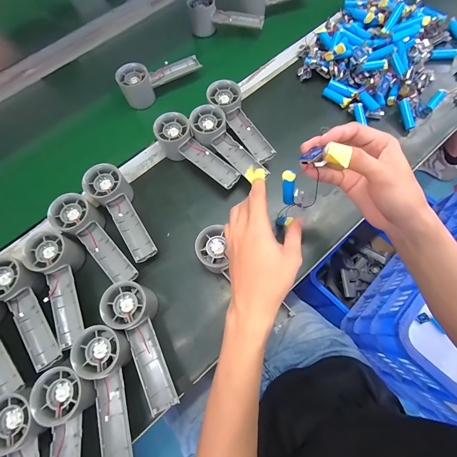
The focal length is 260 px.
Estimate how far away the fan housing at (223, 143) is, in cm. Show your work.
Opposite edges: (196, 107), (244, 174)
Actual size ≈ 13.4 cm
Size in pixels = √((244 − 196)² + (174 − 107)²) = 82 px
Depth = focal length × actual size ÷ size in pixels = 260 × 13.4 ÷ 82 = 42.5 cm
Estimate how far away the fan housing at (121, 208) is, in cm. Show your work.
Opposite edges: (91, 167), (156, 254)
Actual size ≈ 16.8 cm
Size in pixels = √((156 − 91)² + (254 − 167)²) = 109 px
Depth = focal length × actual size ÷ size in pixels = 260 × 16.8 ÷ 109 = 40.1 cm
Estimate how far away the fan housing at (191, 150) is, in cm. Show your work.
Opposite edges: (159, 116), (229, 189)
Actual size ≈ 16.9 cm
Size in pixels = √((229 − 159)² + (189 − 116)²) = 101 px
Depth = focal length × actual size ÷ size in pixels = 260 × 16.9 ÷ 101 = 43.5 cm
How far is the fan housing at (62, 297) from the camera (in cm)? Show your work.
Opposite edges: (36, 233), (81, 333)
Actual size ≈ 15.5 cm
Size in pixels = √((81 − 36)² + (333 − 233)²) = 110 px
Depth = focal length × actual size ÷ size in pixels = 260 × 15.5 ÷ 110 = 36.6 cm
